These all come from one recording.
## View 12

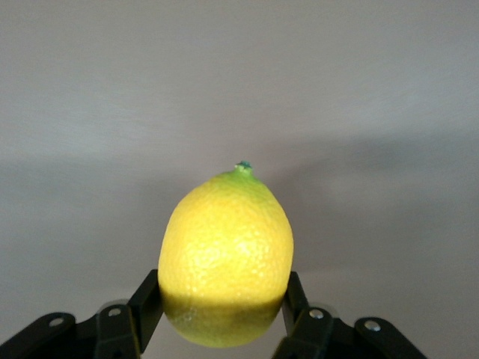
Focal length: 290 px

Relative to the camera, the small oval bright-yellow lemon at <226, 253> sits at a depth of 11.4cm.
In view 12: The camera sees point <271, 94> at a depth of 21.0cm.
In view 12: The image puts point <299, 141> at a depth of 21.4cm.
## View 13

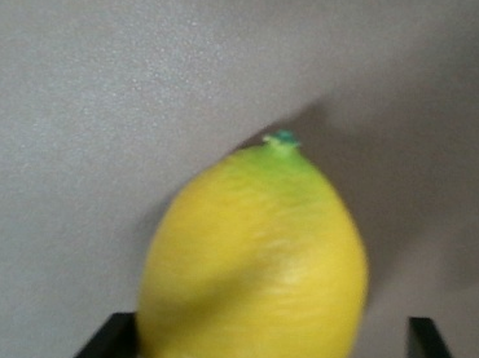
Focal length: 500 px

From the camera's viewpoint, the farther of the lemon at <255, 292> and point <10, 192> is point <10, 192>.
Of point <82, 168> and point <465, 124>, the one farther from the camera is point <82, 168>.
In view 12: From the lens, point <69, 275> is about 23.0cm away.
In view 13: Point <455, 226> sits 16.1cm from the camera.
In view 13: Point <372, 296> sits 17.4cm from the camera.
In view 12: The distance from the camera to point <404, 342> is 9.5cm.
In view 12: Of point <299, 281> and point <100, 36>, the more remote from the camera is point <100, 36>.
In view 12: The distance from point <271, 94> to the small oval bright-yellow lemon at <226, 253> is 13.6cm.
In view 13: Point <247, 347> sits 13.0cm from the camera.
